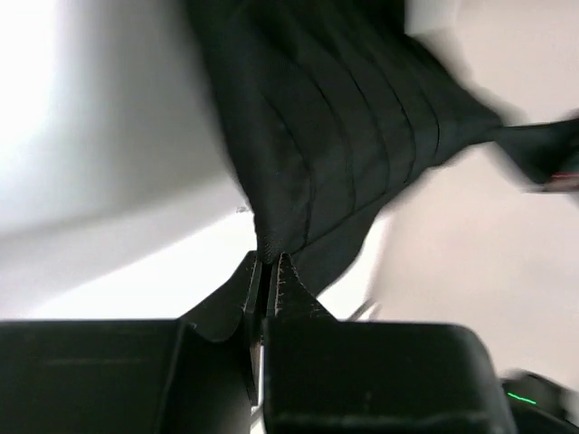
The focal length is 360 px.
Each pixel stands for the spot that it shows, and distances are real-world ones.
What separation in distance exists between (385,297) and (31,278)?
80.1 cm

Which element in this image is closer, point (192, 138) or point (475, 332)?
point (192, 138)

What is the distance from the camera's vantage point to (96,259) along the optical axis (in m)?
0.233

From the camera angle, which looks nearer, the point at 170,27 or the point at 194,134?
the point at 170,27

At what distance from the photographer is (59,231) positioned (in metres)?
0.210

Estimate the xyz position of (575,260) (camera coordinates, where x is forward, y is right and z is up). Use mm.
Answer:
(637, 532, -73)

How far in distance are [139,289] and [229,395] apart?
23.4 cm

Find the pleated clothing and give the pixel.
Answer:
(336, 136)

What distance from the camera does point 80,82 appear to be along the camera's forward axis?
0.194m

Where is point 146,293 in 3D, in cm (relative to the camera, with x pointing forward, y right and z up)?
(27.8, -10.7, -5.7)

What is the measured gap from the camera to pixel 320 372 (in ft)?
0.101

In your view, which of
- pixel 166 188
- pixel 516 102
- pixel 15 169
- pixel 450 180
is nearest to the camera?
pixel 15 169

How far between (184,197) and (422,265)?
67.0cm

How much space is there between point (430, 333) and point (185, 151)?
255mm

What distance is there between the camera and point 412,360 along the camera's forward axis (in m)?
0.031

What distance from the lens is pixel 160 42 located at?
223mm

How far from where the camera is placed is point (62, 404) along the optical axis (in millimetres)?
29

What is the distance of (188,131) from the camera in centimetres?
26.2
